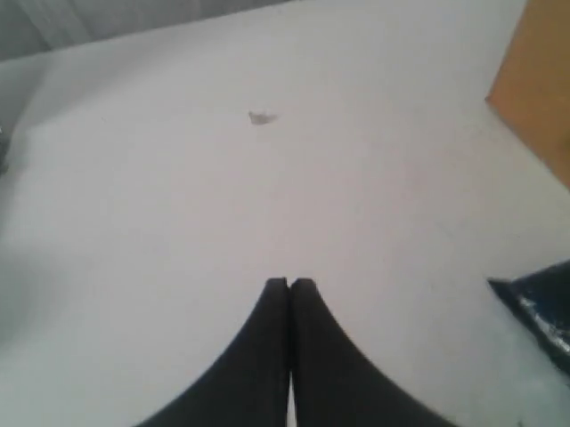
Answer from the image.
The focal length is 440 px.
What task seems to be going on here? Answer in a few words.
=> Possibly tidying a tabletop
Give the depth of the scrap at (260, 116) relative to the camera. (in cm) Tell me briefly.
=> I'd say 42.9 cm.
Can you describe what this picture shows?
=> A dark gripper points over a mostly bare, pale surface with a small grey piece on it, and a brown object and a dark item are partly visible at the right edge.
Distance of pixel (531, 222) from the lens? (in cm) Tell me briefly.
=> 30.8 cm, roughly.
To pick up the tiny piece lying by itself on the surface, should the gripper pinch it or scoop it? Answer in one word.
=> Pinch
